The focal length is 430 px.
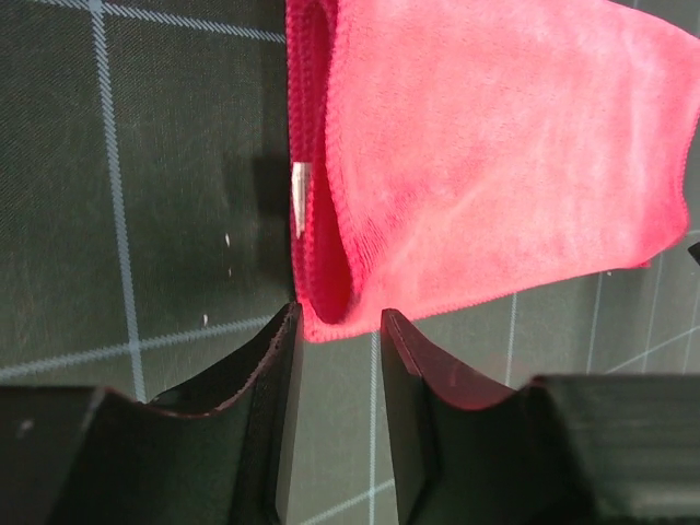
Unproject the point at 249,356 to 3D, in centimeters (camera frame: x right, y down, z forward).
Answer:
(-2.4, 2.1, 10.1)

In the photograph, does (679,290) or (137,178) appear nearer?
(137,178)

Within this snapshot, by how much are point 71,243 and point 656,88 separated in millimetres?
333

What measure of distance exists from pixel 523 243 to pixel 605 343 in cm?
18.6

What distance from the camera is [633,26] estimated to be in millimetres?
248

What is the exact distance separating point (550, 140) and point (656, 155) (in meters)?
0.118

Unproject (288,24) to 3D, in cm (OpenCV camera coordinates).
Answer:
(-2.3, -8.8, 15.7)

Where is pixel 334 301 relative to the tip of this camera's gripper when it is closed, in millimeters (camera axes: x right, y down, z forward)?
(-3, -5, 12)

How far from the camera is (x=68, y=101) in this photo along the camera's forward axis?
128 mm

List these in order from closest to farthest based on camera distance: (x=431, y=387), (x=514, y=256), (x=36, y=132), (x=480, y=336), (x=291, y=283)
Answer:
(x=431, y=387)
(x=36, y=132)
(x=291, y=283)
(x=514, y=256)
(x=480, y=336)

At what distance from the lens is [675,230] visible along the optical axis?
311mm

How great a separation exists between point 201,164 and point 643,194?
0.936ft

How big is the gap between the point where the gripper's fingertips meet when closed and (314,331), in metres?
0.031

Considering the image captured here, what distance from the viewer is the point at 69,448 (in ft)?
0.103

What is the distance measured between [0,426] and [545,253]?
9.65 inches

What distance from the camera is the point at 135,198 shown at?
5.60 inches

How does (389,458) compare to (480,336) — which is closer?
(389,458)

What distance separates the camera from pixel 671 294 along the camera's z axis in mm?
408

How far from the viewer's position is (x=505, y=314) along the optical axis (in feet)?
0.875

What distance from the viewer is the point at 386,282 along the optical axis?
0.172m

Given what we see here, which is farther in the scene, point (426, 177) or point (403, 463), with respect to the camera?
point (426, 177)

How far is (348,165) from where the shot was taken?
0.159m

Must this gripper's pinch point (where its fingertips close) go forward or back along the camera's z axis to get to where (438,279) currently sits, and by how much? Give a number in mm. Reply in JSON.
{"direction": "forward", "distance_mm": 43}

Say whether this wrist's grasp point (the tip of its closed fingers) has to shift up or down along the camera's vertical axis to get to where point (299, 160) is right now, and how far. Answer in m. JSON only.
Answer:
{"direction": "up", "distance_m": 0.058}

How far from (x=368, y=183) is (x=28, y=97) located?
0.362ft

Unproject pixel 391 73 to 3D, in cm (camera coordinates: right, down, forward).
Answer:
(1.5, -7.3, 16.3)

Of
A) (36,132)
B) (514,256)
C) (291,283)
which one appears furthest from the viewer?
(514,256)
